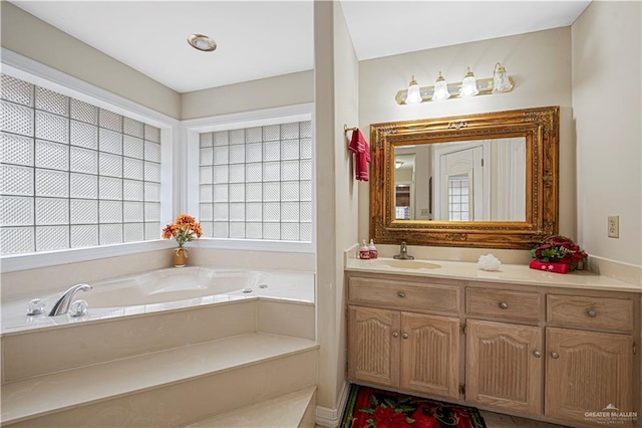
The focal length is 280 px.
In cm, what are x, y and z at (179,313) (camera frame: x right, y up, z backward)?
(-90, -63, -177)

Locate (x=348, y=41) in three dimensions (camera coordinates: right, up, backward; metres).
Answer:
(0.21, 1.28, -2.07)

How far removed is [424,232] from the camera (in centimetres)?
231

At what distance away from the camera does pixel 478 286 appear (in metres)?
1.66

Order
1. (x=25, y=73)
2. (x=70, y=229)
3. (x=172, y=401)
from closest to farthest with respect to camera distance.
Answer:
1. (x=172, y=401)
2. (x=25, y=73)
3. (x=70, y=229)

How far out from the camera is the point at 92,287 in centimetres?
217

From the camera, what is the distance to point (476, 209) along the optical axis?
2188mm

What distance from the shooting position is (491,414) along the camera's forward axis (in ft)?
5.71

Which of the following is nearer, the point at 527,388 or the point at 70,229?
the point at 527,388

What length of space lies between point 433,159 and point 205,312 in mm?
2084

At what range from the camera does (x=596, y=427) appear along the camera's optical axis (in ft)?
4.86

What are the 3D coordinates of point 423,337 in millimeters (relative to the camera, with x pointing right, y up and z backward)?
(650, -777, -1761)

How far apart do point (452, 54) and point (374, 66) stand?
0.62 meters

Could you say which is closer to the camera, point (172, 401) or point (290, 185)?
point (172, 401)

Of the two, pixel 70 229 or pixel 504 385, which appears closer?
pixel 504 385

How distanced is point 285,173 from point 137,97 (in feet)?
5.09

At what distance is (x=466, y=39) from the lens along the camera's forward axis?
2160 millimetres

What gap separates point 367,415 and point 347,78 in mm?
2262

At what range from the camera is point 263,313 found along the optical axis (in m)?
1.97

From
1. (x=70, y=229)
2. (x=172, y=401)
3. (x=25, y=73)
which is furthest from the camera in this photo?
(x=70, y=229)

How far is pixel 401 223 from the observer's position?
92.9 inches

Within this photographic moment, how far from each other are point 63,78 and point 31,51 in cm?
21

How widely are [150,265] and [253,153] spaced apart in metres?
1.56
